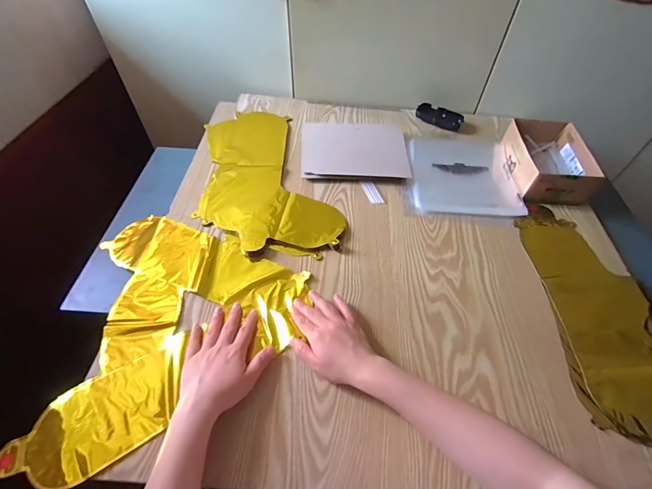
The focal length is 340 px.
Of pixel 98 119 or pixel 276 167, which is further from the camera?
pixel 98 119

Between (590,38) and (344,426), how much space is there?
3.338 feet

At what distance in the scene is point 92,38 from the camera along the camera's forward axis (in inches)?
39.12

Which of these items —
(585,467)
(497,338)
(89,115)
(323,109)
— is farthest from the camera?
(89,115)

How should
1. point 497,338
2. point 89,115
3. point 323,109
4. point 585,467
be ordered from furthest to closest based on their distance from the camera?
point 89,115, point 323,109, point 497,338, point 585,467

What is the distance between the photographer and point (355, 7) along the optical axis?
0.718 meters

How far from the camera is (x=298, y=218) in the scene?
0.609 meters

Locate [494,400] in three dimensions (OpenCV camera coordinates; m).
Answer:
(0.221, 0.205, 0.429)

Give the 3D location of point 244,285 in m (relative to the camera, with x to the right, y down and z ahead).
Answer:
(-0.127, 0.065, 0.526)

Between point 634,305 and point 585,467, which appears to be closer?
point 585,467

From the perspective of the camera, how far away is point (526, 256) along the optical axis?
1.900ft

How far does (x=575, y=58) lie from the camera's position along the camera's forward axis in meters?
0.875

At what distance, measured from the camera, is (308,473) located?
0.371m

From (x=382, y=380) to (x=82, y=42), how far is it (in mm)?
1200

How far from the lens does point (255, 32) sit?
85.4 cm

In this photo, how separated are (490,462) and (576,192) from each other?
21.49 inches

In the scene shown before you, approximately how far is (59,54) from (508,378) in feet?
4.249

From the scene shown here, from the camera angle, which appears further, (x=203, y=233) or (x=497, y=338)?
(x=203, y=233)

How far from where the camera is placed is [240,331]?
0.457 m

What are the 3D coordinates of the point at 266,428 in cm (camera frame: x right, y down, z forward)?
(-7.2, 22.2, 40.0)

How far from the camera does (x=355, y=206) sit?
2.105 feet

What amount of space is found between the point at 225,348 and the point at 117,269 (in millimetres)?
255

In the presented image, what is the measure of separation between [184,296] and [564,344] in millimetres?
566
